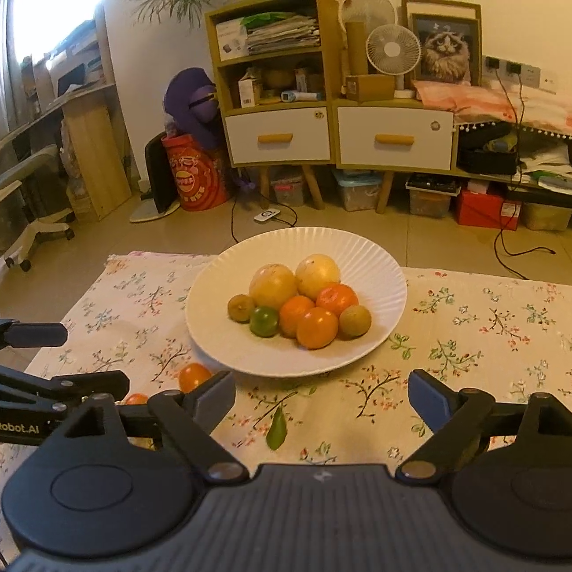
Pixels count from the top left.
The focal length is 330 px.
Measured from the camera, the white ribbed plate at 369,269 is 33.4 cm away.
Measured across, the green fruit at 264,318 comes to 2.6 cm.
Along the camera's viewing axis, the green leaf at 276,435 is 23.8 cm out.
